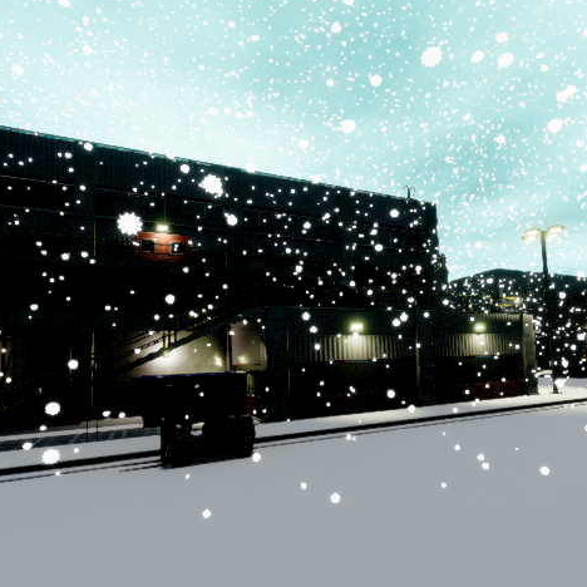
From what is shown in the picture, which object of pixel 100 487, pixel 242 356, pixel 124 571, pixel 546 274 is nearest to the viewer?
pixel 124 571

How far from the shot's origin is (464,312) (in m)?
21.6

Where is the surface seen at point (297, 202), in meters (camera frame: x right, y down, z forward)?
(0.46, -6.12, 28.26)

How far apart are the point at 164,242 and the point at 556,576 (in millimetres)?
23783

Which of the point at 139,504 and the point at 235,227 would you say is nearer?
the point at 139,504

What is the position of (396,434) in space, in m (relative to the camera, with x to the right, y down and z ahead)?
(3.74, 5.08, 13.71)

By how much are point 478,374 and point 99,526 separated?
1862cm

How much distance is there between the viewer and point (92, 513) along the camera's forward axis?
775cm

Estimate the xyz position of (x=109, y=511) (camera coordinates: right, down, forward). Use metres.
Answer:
(-3.50, 4.22, 7.81)

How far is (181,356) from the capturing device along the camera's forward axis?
23.9 meters

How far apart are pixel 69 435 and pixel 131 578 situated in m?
13.7

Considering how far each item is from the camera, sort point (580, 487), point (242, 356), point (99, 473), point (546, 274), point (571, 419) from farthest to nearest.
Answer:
point (546, 274) > point (242, 356) > point (571, 419) > point (99, 473) > point (580, 487)

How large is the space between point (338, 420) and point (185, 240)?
1480 centimetres

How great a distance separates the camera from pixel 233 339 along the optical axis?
24.2 meters

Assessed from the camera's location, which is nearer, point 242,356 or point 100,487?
point 100,487

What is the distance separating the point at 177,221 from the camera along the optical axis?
83.1 feet

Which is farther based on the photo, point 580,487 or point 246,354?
point 246,354

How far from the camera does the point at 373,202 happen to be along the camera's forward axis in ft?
100

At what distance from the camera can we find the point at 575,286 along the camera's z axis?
204 ft

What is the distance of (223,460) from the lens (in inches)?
447

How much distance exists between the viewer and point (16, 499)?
29.4ft

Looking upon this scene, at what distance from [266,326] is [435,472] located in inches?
394

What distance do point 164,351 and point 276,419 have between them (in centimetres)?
529
